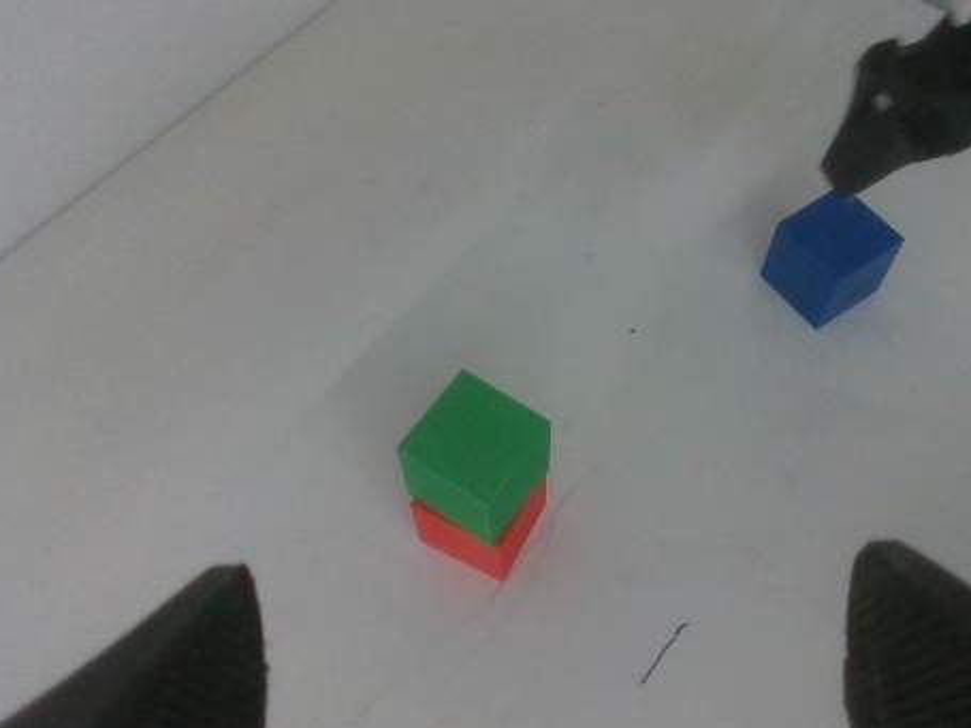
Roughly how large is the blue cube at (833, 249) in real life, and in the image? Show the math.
Actual size: about 6.9 cm
Endpoints: (785, 298), (871, 212)
Size in the image = sqrt((871 - 785)^2 + (298 - 212)^2) = 122 px
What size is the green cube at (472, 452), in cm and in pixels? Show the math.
Actual size: about 6.1 cm
Endpoints: (425, 416), (527, 494)
Size in the image = sqrt((527 - 425)^2 + (494 - 416)^2) = 128 px
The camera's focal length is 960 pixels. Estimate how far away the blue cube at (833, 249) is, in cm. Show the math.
Distance from the camera = focal length * actual size / size in the image = 960 * 6.9 / 122 = 54.3 cm
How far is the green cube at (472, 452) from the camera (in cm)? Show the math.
Distance from the camera = focal length * actual size / size in the image = 960 * 6.1 / 128 = 45.8 cm
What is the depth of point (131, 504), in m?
0.540
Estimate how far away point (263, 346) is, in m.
0.591
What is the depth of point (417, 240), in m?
0.631
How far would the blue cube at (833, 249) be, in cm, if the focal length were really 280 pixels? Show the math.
Distance from the camera = focal length * actual size / size in the image = 280 * 6.9 / 122 = 15.8 cm
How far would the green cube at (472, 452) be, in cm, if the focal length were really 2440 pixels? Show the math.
Distance from the camera = focal length * actual size / size in the image = 2440 * 6.1 / 128 = 116.3 cm
